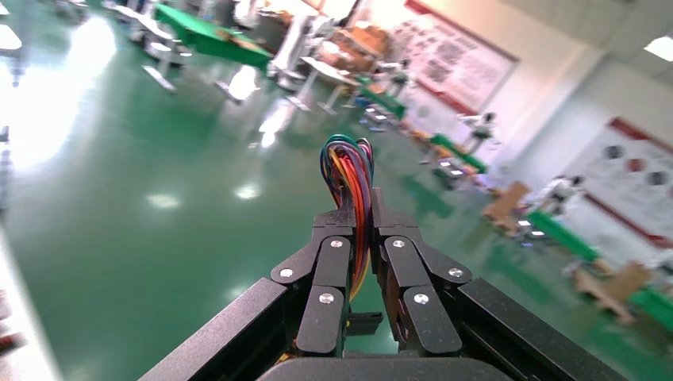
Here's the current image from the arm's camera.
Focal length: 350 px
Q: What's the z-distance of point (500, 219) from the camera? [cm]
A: 421.8cm
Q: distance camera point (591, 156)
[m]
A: 4.655m
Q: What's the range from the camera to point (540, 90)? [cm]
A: 482.5cm
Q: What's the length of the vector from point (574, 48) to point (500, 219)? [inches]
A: 102.0in
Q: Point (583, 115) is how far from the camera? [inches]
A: 184.5in
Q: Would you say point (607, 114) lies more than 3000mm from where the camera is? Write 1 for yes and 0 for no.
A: 1
